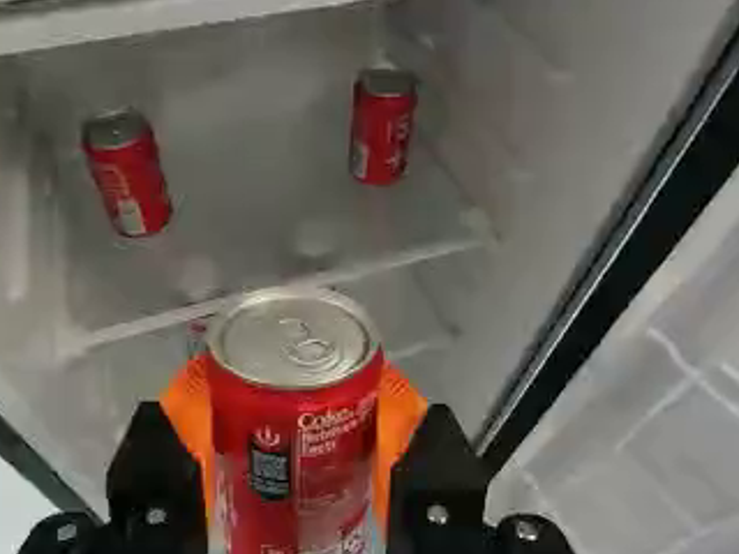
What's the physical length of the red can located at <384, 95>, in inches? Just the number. 4.0
